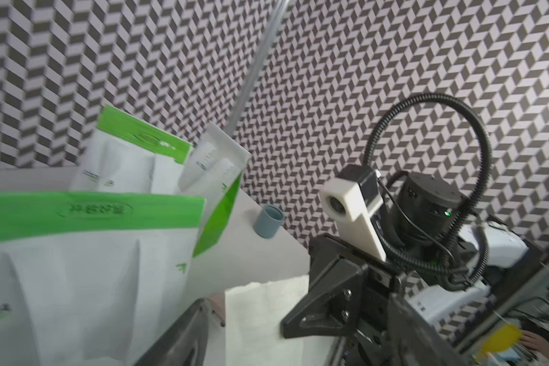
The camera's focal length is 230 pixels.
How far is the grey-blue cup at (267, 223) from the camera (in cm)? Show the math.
Physical size ≈ 9.8 cm
Edge pixels: (261, 236), (277, 206)
Size in the image = √((277 − 261)² + (236 − 206)²) = 34 px
Depth = focal length × physical size / size in the image = 230 × 9.8 / 34 = 66.3 cm
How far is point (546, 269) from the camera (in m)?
0.535
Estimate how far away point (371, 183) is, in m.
0.197
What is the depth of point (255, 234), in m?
0.701
